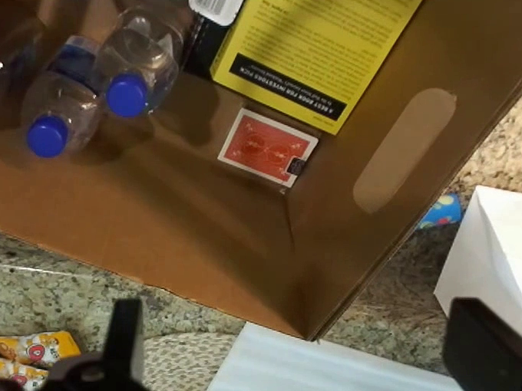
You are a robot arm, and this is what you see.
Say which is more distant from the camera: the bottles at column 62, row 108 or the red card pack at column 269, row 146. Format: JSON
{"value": "red card pack"}
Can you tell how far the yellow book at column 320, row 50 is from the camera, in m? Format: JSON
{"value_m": 0.523}
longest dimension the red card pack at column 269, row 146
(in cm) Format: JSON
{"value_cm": 9.0}
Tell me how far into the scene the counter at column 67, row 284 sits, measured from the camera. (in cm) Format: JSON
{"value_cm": 62.3}
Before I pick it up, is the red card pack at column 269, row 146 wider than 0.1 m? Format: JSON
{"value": false}
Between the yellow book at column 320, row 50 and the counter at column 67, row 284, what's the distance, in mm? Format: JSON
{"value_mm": 354}
